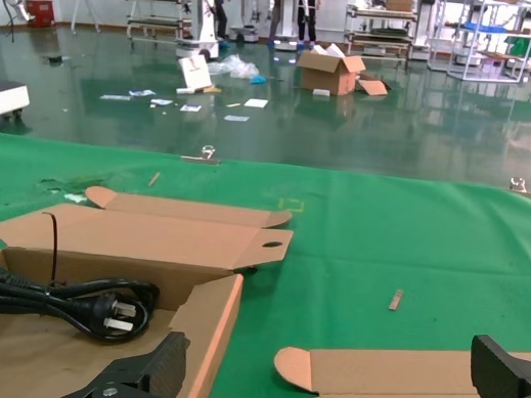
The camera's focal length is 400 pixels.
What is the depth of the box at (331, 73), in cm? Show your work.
True span ≈ 54.3 cm
Edge pixels: (302, 71), (355, 76)
Span in the image = sqrt((355 - 302)^2 + (76 - 71)^2) = 53 px
Depth = focal length * true span / span in the image = 400 * 54.3 / 53 = 409.8 cm
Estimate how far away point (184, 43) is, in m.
4.787
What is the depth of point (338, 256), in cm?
51.3
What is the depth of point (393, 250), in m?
0.532
